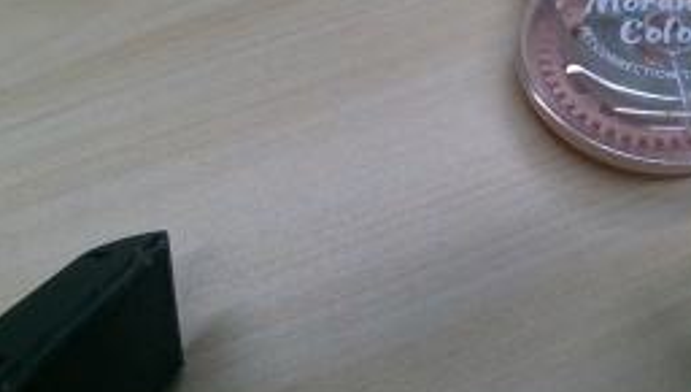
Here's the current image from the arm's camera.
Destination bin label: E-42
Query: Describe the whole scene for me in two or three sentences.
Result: The view looks down on a pale surface with a wood-like grain. A round pink item with a clear cover and white lettering is partly cut off at the top right, and a dark angular shape pokes in at the lower left. The space between them is empty.
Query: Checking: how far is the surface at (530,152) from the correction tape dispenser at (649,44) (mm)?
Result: 29
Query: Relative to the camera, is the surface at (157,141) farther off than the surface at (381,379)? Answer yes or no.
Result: yes
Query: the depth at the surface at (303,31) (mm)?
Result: 137
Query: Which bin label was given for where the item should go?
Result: The item should go to the bin labelled E-42.
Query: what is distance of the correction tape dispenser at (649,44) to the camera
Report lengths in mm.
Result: 107
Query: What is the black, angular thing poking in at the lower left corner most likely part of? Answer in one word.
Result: Gripper
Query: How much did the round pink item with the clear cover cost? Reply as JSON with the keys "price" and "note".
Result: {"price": null, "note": "The price can't be told from this photo."}
